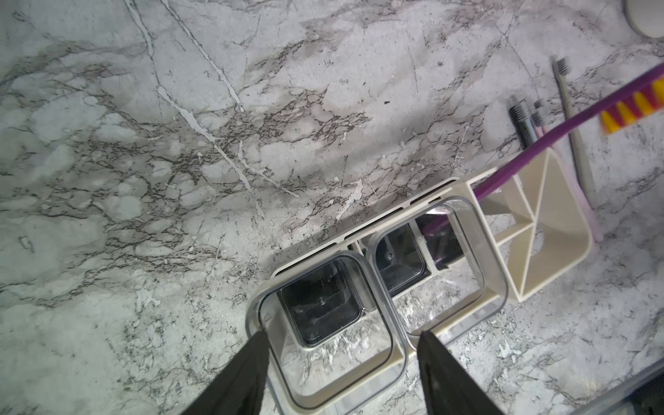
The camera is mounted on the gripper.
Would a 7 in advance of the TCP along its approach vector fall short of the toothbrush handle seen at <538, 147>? no
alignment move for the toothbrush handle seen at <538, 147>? 5.1 in right, then 2.2 in up
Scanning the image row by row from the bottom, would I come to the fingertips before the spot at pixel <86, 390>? no
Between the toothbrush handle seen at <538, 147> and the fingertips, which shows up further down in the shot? the fingertips
